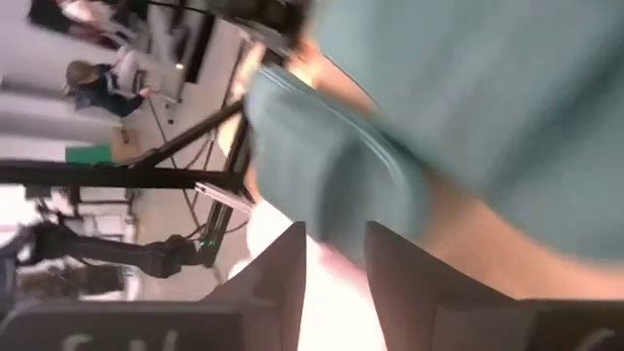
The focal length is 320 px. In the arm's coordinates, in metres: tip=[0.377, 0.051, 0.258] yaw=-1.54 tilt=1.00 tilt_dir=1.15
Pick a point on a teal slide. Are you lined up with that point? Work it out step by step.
Teal slide: at (468, 107)
Spot straight below the gripper: (508, 212)
Error right in the image ≈ -0.020 m
Error up in the image ≈ 0.066 m
Image right, in the arm's axes = (cos(yaw), sin(yaw)) = (cos(-1.54), sin(-1.54)) = (0.031, -1.000)
Image up, in the arm's axes = (-sin(yaw), cos(yaw)) = (1.000, 0.031)
Move = error right × image right + error up × image up = -0.020 × (0.031, -1.000) + 0.066 × (1.000, 0.031) = (0.065, 0.022) m
Target = tip + move = (0.377, 0.051) + (0.065, 0.022) = (0.442, 0.073) m
Length of the move = √(0.065² + 0.022²) = 0.069 m
Lined up (within 0.02 m)? 0.069 ≥ 0.02, so no
